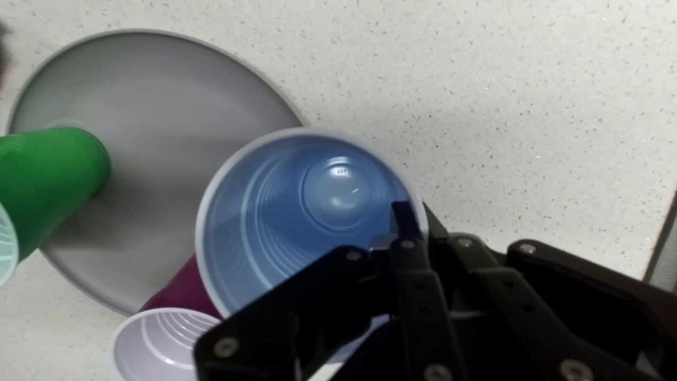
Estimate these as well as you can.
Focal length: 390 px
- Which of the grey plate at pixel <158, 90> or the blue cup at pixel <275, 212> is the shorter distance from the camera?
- The blue cup
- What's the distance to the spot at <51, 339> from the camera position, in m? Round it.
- 0.40 m
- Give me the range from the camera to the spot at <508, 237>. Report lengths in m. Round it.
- 0.34 m
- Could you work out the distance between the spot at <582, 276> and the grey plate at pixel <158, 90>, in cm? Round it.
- 30 cm
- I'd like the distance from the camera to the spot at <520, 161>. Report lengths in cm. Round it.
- 31 cm
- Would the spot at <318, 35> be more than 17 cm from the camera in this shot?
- Yes
